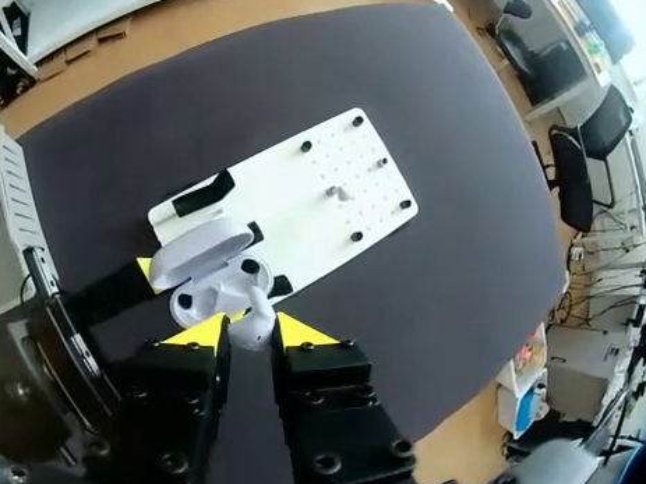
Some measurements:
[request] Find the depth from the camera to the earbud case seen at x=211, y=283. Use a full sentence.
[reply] The depth of the earbud case seen at x=211, y=283 is 12.3 cm.
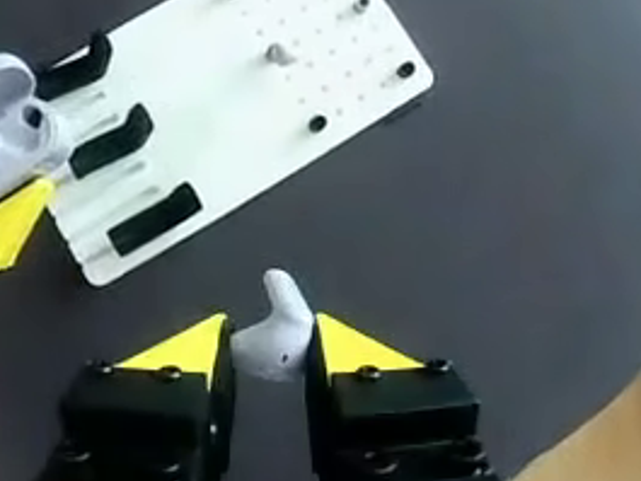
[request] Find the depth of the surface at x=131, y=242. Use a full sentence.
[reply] The depth of the surface at x=131, y=242 is 32.3 cm.
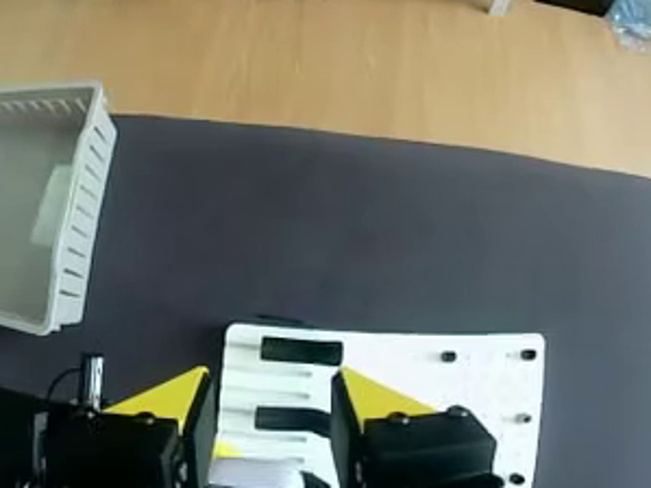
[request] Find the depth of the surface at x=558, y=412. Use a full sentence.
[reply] The depth of the surface at x=558, y=412 is 38.8 cm.
